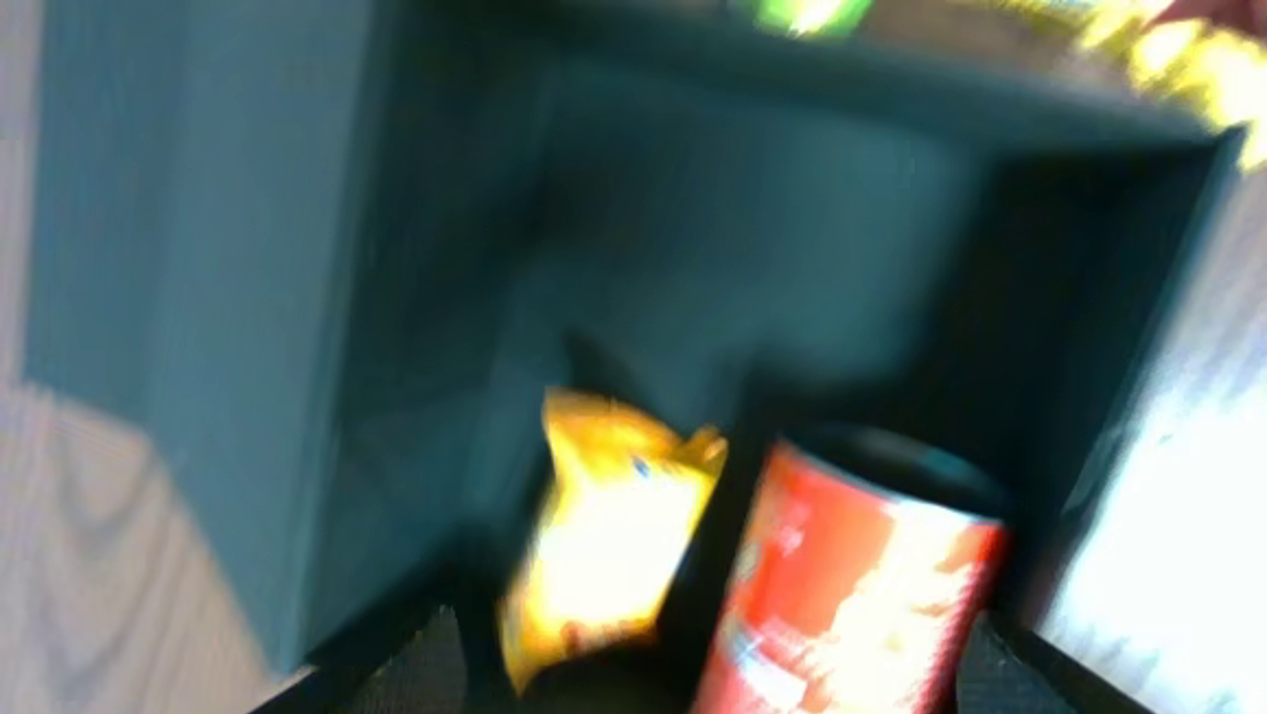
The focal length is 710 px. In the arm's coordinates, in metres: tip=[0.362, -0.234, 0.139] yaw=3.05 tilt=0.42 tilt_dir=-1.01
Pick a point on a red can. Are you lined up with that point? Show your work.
Red can: at (872, 537)
Spot straight below the gripper: (793, 489)
Gap right in the image ≈ 0.020 m
Gap up in the image ≈ -0.009 m
Image right, in the arm's axes = (cos(yaw), sin(yaw)) = (cos(3.05), sin(3.05)) = (-0.996, 0.091)
Image up, in the arm's axes = (-sin(yaw), cos(yaw)) = (-0.091, -0.996)
Move = gap right × image right + gap up × image up = 0.020 × (-0.996, 0.091) + (-0.009) × (-0.091, -0.996) = (-0.019, 0.011) m
Goal = tip + move = (0.362, -0.234) + (-0.019, 0.011) = (0.343, -0.223) m
Length of the move = √((-0.019)² + 0.011²) = 0.022 m
Lined up (within 0.02 m)? 0.022 ≥ 0.02, so no
